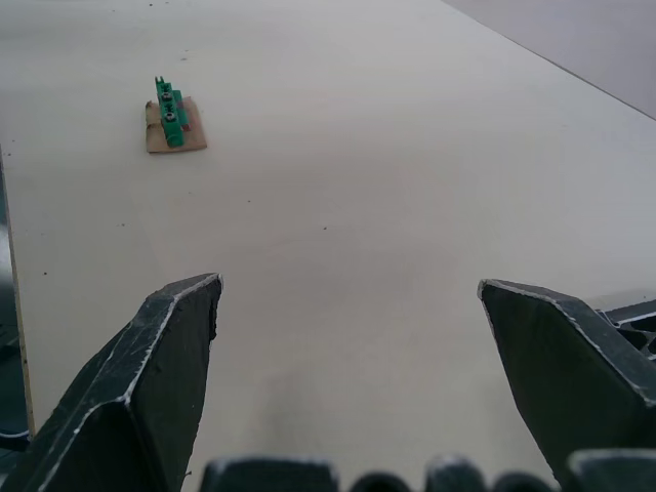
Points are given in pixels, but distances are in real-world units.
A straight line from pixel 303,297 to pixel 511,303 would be 0.086 metres long.
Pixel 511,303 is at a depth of 0.090 metres.
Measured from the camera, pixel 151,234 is 0.176 metres away.
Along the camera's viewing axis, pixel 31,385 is 0.131 metres out.
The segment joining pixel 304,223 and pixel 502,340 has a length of 0.111 metres.
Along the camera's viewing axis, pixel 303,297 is 0.159 metres out.
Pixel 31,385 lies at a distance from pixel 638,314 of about 0.211 metres.
